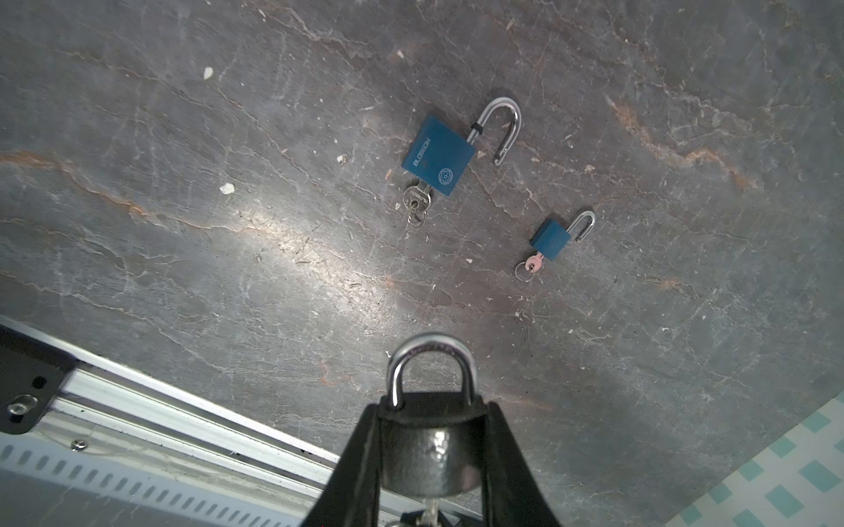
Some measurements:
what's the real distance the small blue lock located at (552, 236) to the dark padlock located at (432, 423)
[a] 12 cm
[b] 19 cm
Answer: b
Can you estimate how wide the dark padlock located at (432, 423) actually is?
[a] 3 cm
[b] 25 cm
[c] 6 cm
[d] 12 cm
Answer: a
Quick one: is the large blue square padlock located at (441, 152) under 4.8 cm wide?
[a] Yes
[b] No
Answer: a
